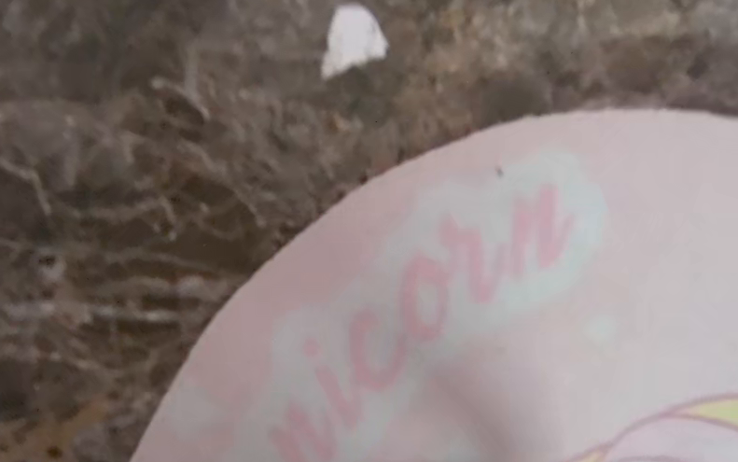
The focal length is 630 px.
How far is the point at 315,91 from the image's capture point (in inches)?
3.60

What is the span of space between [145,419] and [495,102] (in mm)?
69

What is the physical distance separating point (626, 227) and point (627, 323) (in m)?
0.015

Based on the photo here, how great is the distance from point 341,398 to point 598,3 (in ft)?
0.229

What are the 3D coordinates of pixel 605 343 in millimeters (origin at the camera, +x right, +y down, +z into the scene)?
(38, 17, 103)

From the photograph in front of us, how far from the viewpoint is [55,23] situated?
8.2 cm

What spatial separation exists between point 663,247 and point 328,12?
0.064 meters

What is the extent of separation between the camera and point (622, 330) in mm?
104

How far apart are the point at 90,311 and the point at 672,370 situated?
0.304 ft

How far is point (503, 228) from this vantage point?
9.7 cm

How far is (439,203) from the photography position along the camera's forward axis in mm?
95

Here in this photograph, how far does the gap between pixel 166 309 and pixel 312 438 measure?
0.028 meters

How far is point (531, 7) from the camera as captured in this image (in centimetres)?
9.8

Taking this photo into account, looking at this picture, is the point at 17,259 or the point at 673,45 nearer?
the point at 17,259

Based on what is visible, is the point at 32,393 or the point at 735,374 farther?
the point at 735,374

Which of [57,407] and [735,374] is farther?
[735,374]

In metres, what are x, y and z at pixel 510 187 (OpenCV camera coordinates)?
(0.021, -0.006, 0.097)

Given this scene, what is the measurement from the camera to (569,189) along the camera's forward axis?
100mm

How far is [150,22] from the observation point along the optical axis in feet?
0.278

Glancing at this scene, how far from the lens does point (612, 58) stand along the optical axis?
0.103 meters

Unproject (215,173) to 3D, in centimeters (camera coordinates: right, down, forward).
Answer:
(-2.2, -0.7, 8.9)
